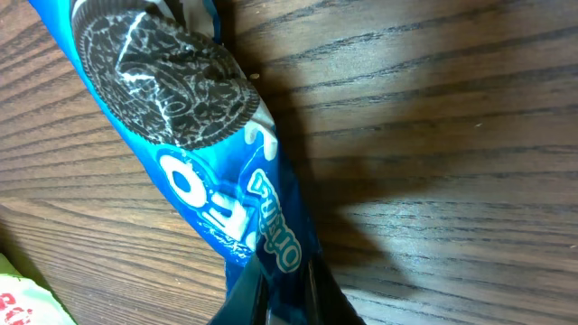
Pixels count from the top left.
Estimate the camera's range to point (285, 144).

Approximately 10.4 cm.

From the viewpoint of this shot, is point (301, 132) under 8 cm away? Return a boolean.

False

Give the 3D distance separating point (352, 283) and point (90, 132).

Approximately 13.9 cm.

